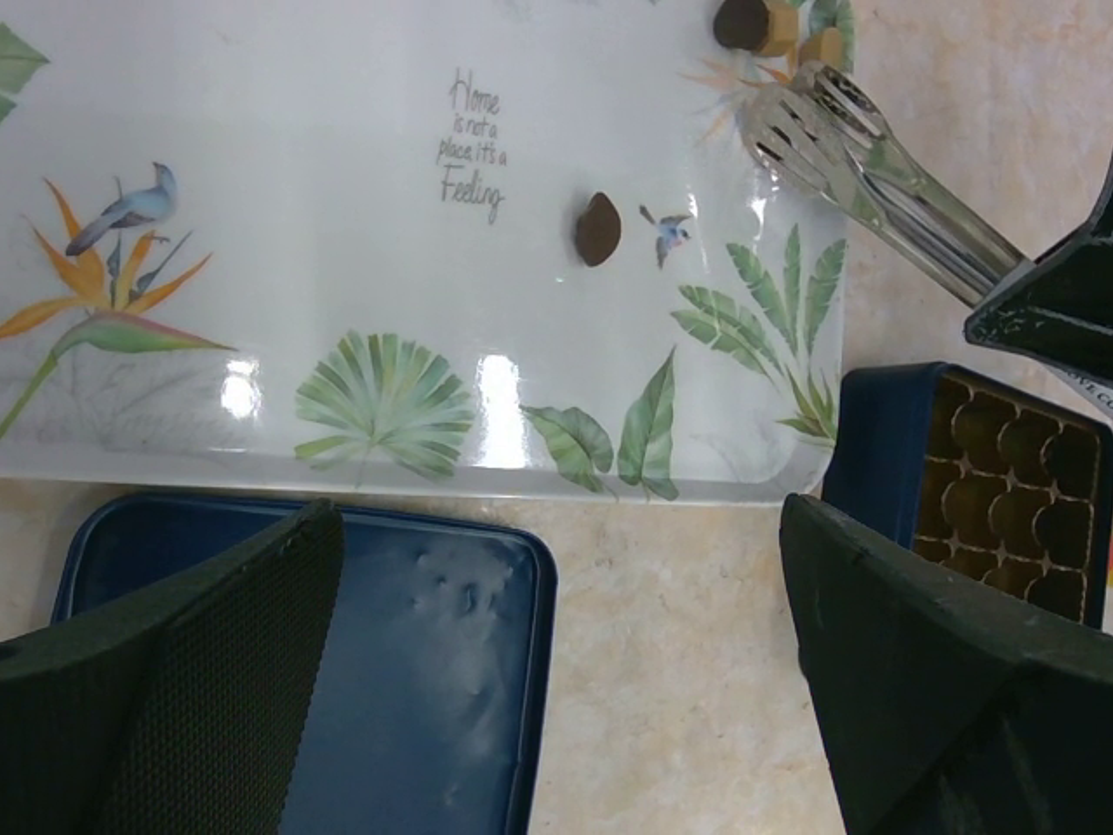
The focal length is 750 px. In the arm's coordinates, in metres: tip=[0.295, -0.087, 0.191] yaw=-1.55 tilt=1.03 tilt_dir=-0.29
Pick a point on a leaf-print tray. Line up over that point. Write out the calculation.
Leaf-print tray: at (199, 265)
Going straight down, the gripper lands at: (373, 499)
Offset right in the image ≈ -0.064 m
Offset up in the image ≈ 0.085 m
Image right, in the arm's axes = (cos(yaw), sin(yaw)) = (cos(-1.55), sin(-1.55)) = (0.021, -1.000)
Image up, in the arm's axes = (-sin(yaw), cos(yaw)) = (1.000, 0.021)
Move = offset right · image right + offset up · image up = -0.064 · (0.021, -1.000) + 0.085 · (1.000, 0.021) = (0.084, 0.066) m
New position = tip + move = (0.295, -0.087) + (0.084, 0.066) = (0.379, -0.021) m
Length of the move = √(0.084² + 0.066²) = 0.107 m
Lined up before the move (within 0.02 m)? 0.107 ≥ 0.02, so no
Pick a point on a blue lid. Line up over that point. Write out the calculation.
Blue lid: at (418, 748)
Going straight down, the gripper lands at: (373, 499)
Offset right in the image ≈ 0.027 m
Offset up in the image ≈ -0.105 m
Image right, in the arm's axes = (cos(yaw), sin(yaw)) = (cos(-1.55), sin(-1.55)) = (0.021, -1.000)
Image up, in the arm's axes = (-sin(yaw), cos(yaw)) = (1.000, 0.021)
Move = offset right · image right + offset up · image up = 0.027 · (0.021, -1.000) + (-0.105) · (1.000, 0.021) = (-0.104, -0.029) m
New position = tip + move = (0.295, -0.087) + (-0.104, -0.029) = (0.191, -0.116) m
Length of the move = √((-0.104)² + (-0.029)²) = 0.108 m
Lined up before the move (within 0.02 m)? 0.108 ≥ 0.02, so no
